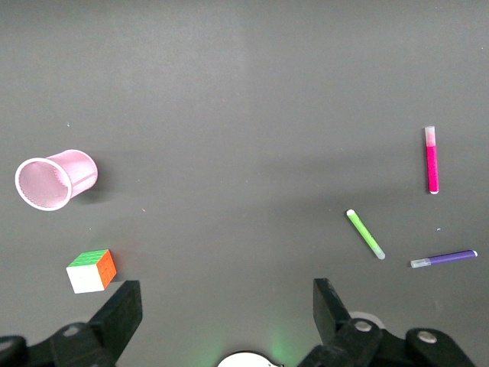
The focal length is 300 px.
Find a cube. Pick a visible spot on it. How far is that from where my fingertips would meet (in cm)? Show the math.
Where the fingertips would meet: pixel (228, 298), depth ≈ 16.4 cm
Cube: pixel (92, 271), depth ≈ 56.9 cm
Ahead = object depth − fingertip depth = 56.9 − 16.4 = 40.5 cm
Right of the fingertips ≈ -28.8 cm
Down from the fingertips ≈ 10.1 cm
Total distance = √(ahead² + right² + down²) = √(40.5² + (-28.8)² + 10.1²) = 50.7 cm
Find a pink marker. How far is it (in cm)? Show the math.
Pixel: (432, 158)
Edge pixels: (429, 126), (434, 193)
Apparent size = √((434 − 429)² + (193 − 126)²) = 67 px
Real size ≈ 13.1 cm
Depth = focal length × real size / apparent size = 300 × 13.1 / 67 = 58.7 cm
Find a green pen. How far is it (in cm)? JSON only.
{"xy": [352, 215], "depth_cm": 58.6}
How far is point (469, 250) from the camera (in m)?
0.616
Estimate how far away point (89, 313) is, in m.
0.671
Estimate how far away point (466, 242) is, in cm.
61.2
